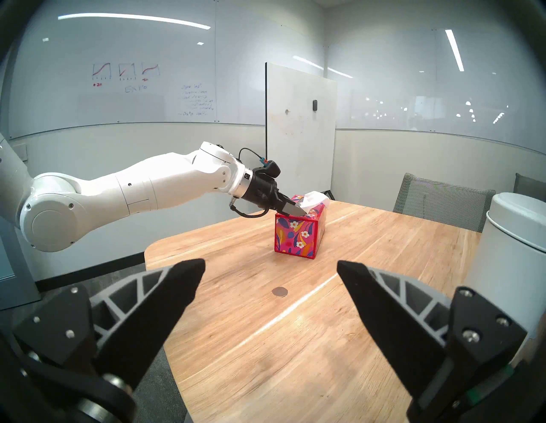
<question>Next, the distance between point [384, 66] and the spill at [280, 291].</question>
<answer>~116.3 inches.</answer>
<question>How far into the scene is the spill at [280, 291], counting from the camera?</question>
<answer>~17.9 inches.</answer>
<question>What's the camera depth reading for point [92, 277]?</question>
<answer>~61.1 inches.</answer>
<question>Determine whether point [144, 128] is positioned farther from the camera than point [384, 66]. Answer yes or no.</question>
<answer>No.</answer>
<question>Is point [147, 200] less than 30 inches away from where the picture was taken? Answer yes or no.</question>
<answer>Yes.</answer>
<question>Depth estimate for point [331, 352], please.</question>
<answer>~12.2 inches.</answer>
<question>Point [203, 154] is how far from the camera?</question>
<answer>~17.2 inches.</answer>
